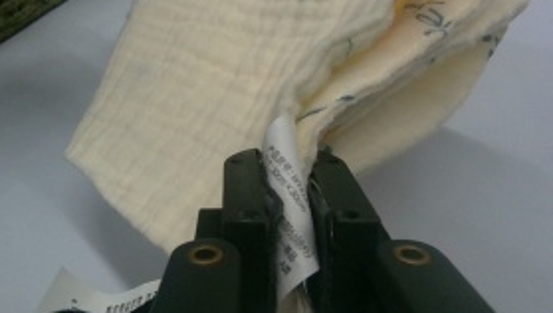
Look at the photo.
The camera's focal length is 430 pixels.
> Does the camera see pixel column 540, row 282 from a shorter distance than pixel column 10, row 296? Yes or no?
Yes.
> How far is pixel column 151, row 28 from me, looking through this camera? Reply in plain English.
Roughly 0.179 m from the viewpoint.
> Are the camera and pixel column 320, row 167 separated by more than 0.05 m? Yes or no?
Yes.
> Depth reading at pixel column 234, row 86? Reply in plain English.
Roughly 0.144 m from the viewpoint.
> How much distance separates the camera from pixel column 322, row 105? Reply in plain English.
0.105 m or so.
